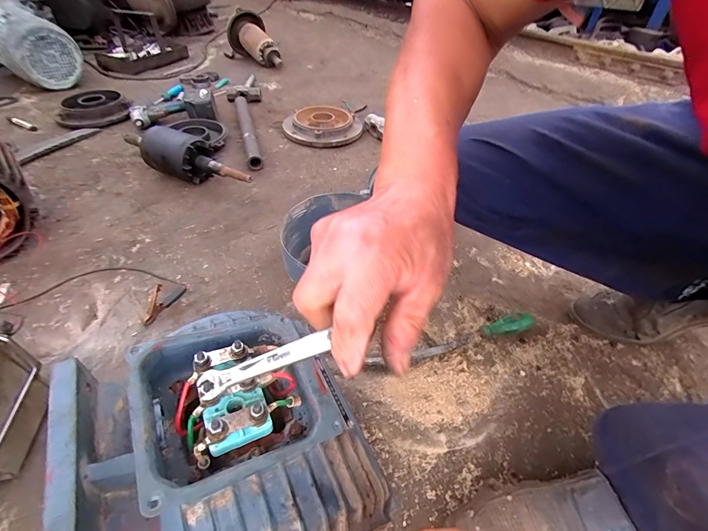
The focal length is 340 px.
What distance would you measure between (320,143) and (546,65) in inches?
37.58

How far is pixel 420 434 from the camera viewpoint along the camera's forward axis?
45.0cm

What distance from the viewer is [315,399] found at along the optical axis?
0.25m

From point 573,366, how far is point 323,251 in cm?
50.9

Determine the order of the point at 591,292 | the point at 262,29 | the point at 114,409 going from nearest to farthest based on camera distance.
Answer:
the point at 114,409 → the point at 591,292 → the point at 262,29

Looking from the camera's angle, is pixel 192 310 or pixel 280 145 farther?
pixel 280 145

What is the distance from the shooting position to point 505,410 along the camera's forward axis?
476 mm

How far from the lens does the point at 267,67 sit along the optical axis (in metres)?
1.49

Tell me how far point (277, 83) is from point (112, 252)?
37.33 inches

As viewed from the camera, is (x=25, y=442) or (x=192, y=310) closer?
(x=25, y=442)

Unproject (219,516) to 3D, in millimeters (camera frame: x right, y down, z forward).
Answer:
(-84, 157, 216)

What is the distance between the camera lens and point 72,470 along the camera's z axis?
0.693 feet

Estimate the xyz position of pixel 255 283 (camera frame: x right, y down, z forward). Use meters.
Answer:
(-0.177, 0.033, 0.623)

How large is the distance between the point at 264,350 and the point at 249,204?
0.59m

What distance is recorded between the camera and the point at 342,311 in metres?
0.18

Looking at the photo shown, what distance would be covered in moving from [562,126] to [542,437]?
39.5 cm

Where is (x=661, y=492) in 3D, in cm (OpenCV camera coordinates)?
(21.8, 16.1, 24.4)

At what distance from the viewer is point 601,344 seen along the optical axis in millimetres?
557

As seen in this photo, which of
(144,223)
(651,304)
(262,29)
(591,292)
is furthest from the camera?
(262,29)

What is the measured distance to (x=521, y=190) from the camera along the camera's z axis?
0.42 metres

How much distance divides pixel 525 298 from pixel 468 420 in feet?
0.87

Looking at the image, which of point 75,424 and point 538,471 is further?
point 538,471

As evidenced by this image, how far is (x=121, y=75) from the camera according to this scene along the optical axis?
4.575ft
